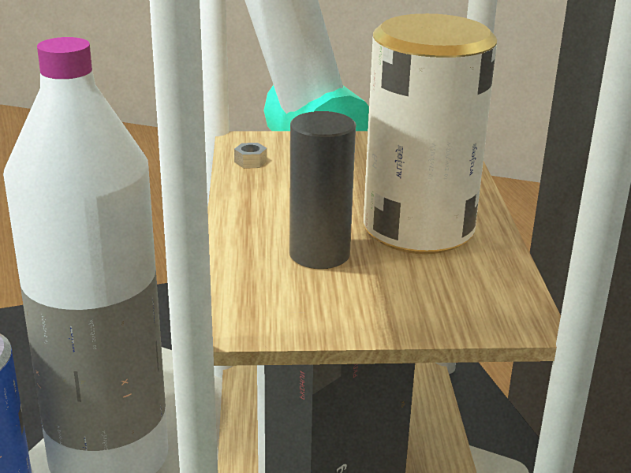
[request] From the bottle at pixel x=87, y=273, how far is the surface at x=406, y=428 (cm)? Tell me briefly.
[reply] About 22.6cm.
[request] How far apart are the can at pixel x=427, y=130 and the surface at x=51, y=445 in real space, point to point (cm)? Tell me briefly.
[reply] Somewhere around 35.4cm.
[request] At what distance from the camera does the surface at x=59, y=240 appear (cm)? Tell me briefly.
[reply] Around 56.8cm.
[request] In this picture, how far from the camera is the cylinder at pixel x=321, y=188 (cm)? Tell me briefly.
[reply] Its depth is about 49.8cm.
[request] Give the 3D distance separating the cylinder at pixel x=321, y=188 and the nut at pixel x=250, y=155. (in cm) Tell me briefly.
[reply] Straight line: 14.4cm.
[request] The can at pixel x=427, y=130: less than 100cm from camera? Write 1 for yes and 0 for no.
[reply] 1
